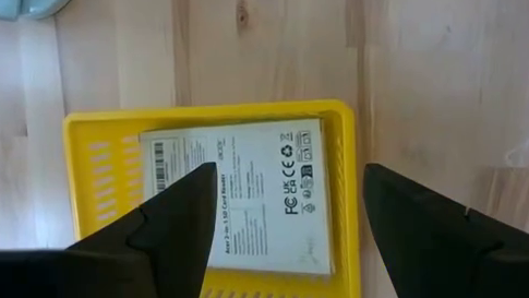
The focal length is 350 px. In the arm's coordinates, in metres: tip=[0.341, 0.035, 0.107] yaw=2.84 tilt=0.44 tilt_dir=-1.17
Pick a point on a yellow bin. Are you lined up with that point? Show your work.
Yellow bin: pixel (101, 146)
Going straight down, the gripper lands at: (324, 150)
Error right in the image ≈ -0.125 m
Error up in the image ≈ 0.000 m
Image right, in the arm's axes = (cos(yaw), sin(yaw)) = (cos(2.84), sin(2.84)) = (-0.955, 0.297)
Image up, in the arm's axes = (-sin(yaw), cos(yaw)) = (-0.297, -0.955)
Move = error right × image right + error up × image up = -0.125 × (-0.955, 0.297) + 0.000 × (-0.297, -0.955) = (0.119, -0.037) m
New position = tip + move = (0.341, 0.035) + (0.119, -0.037) = (0.460, -0.002) m
Length of the move = √(0.119² + (-0.037)²) = 0.125 m
Lined up (within 0.02 m)? 0.125 ≥ 0.02, so no
